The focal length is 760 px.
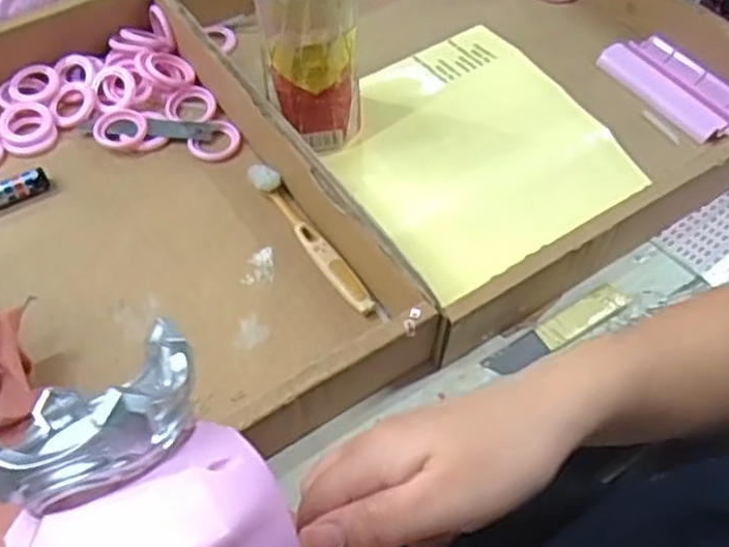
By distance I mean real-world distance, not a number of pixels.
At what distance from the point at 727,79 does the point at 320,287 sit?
0.367 metres

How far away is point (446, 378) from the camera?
1.489 ft

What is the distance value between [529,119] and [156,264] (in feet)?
0.939

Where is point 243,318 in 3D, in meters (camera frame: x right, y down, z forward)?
(-0.074, 0.028, 0.466)

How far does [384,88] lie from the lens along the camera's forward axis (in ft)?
1.918

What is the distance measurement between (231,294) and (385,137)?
0.167 metres

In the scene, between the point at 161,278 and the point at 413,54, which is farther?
the point at 413,54

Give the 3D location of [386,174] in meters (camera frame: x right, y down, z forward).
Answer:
(0.016, -0.070, 0.530)

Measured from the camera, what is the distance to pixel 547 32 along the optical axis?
637 mm

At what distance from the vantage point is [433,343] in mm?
449

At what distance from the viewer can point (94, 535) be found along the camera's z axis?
0.699ft

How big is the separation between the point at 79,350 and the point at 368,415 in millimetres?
176

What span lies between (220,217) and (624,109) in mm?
318

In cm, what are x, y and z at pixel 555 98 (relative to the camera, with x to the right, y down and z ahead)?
(14.4, -13.2, 56.8)

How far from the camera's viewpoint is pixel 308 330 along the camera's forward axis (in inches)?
18.26

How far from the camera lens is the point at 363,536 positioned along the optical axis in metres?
0.281

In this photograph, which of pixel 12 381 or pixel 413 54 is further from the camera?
pixel 413 54

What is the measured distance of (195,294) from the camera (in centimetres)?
47.4

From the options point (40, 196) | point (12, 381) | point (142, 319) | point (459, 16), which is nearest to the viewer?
point (12, 381)

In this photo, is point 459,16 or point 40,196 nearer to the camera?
point 40,196

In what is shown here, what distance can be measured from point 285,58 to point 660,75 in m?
0.315

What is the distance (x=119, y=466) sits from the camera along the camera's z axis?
22.3 cm

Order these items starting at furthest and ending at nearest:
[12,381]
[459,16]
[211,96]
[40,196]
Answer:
[459,16] → [211,96] → [40,196] → [12,381]
